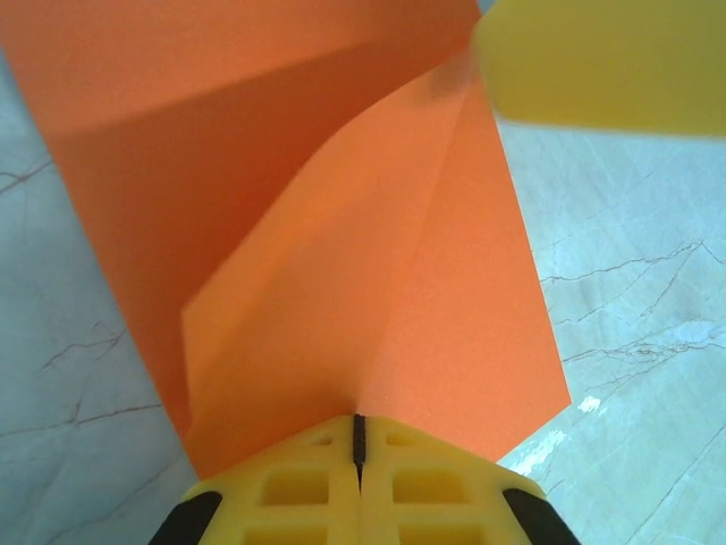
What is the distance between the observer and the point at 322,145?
0.091m

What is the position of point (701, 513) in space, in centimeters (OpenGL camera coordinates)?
(12.4, -8.6, -15.9)

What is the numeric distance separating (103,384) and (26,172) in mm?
36

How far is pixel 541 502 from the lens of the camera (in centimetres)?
6.0

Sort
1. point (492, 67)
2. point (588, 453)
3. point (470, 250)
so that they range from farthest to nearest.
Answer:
point (588, 453) → point (470, 250) → point (492, 67)

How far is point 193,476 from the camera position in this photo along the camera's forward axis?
0.081 meters

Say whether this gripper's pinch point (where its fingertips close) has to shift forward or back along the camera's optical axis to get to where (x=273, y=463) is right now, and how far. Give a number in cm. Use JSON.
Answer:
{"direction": "back", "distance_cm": 2.2}

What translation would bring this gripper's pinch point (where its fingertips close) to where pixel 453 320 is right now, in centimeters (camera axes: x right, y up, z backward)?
(2.2, 2.4, -1.4)

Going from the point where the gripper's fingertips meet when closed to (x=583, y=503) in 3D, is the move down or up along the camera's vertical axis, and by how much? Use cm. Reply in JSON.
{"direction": "down", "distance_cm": 3.3}

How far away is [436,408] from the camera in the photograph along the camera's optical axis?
0.105 metres

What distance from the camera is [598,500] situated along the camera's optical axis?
0.133 meters

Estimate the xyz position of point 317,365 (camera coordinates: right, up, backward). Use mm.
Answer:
(-8, -19, -91)

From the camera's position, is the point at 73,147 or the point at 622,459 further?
the point at 622,459

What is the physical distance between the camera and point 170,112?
0.256 ft

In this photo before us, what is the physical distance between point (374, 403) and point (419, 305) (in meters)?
0.024

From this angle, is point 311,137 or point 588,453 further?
point 588,453

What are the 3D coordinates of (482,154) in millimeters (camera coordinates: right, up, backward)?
(31, 30, -111)

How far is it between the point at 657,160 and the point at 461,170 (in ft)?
0.272

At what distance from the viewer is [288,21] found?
0.087m

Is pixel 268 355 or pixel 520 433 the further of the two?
pixel 520 433

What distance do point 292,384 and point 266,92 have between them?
57 mm

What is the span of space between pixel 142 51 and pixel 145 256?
3.5 cm

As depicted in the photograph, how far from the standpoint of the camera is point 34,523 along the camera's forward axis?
0.231 ft

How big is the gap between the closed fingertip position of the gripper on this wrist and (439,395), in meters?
0.024

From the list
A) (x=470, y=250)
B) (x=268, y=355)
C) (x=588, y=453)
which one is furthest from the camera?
(x=588, y=453)

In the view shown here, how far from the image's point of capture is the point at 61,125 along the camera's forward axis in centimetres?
7.1
